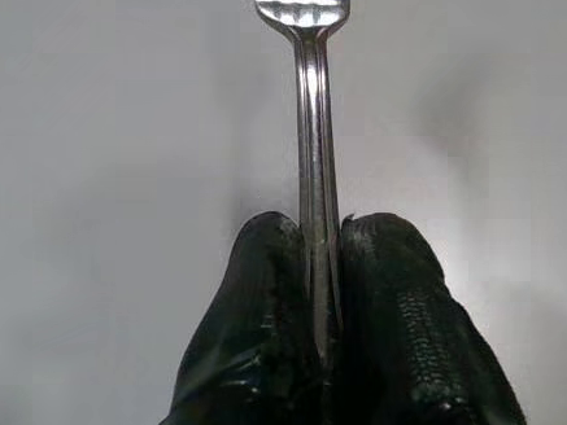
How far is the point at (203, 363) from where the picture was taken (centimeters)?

6.2 cm.

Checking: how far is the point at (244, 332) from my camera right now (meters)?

0.063 m.

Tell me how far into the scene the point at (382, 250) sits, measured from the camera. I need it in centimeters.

7.7 cm.

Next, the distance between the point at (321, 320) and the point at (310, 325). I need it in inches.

0.4 in.

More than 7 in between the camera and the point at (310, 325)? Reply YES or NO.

NO.

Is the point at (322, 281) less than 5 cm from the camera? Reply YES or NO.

NO.

